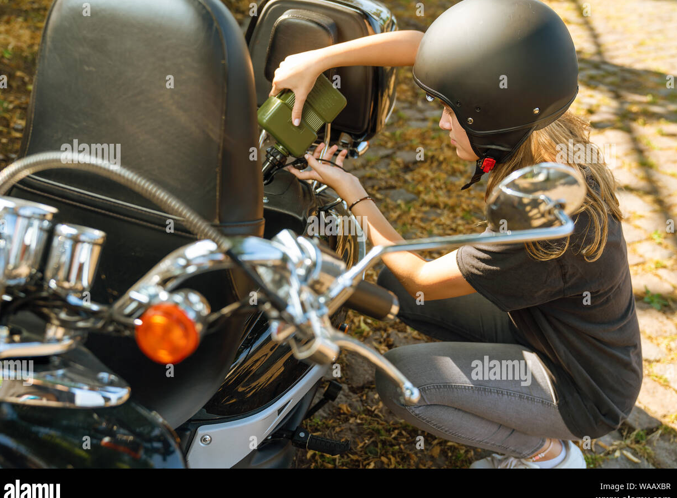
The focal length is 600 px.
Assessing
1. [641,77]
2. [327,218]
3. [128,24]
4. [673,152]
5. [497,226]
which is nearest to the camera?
[497,226]

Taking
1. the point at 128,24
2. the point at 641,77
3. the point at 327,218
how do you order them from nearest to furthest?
the point at 128,24
the point at 327,218
the point at 641,77

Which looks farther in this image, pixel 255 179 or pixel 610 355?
pixel 610 355

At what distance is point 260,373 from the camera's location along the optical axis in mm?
1657

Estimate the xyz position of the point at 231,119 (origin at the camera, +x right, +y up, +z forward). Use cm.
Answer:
(-24, 29, 134)

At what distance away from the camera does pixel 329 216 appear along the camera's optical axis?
7.10 feet

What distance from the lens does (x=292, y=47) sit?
2063mm

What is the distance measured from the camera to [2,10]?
4.59 meters

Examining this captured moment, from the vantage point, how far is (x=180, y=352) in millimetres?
892

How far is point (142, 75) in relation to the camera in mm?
1396

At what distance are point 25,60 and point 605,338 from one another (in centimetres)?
412

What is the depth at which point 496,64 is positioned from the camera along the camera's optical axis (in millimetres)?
1719

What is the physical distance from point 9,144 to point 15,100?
430mm

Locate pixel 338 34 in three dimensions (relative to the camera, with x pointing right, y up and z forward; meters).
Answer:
(0.00, 0.75, 2.10)

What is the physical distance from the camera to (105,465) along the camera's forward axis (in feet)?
3.40

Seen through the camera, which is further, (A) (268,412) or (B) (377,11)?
(B) (377,11)

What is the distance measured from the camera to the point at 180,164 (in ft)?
4.53

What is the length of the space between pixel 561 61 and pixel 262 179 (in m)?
0.96

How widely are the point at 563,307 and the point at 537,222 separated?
83cm

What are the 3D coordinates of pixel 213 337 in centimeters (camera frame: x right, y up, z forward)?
(-30, -22, 145)

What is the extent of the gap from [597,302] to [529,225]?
32.5 inches

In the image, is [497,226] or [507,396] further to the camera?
[507,396]

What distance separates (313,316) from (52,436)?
55 centimetres
